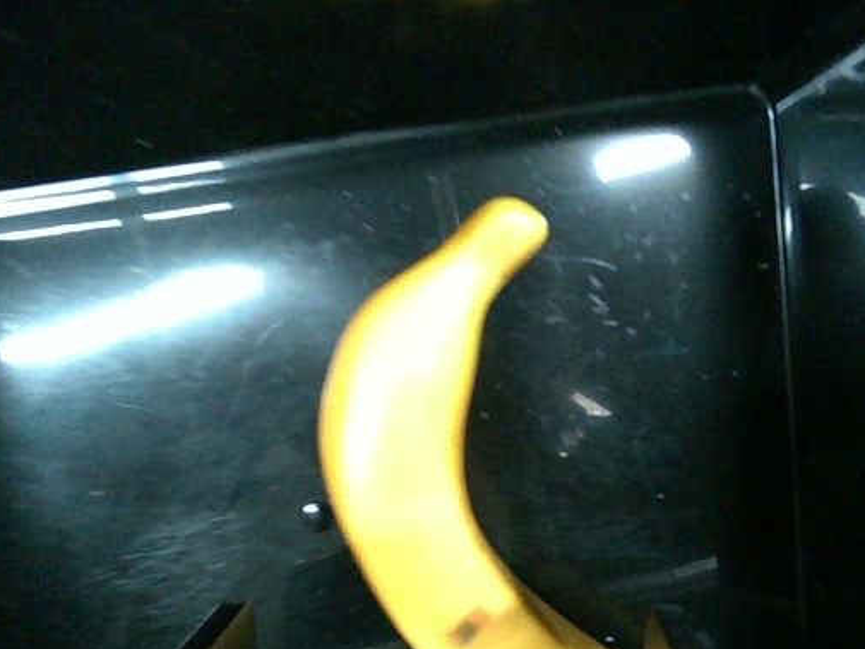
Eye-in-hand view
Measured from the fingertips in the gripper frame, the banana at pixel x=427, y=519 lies 0.6 cm left, 2.9 cm up and 0.5 cm forward.
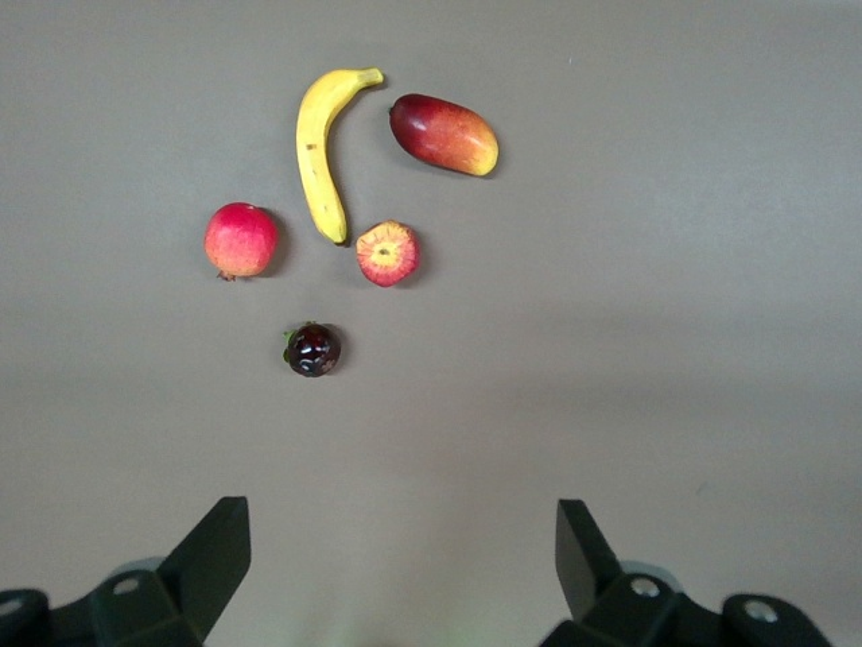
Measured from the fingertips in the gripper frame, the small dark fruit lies 12.7 cm left, 0.2 cm up and 41.6 cm forward.
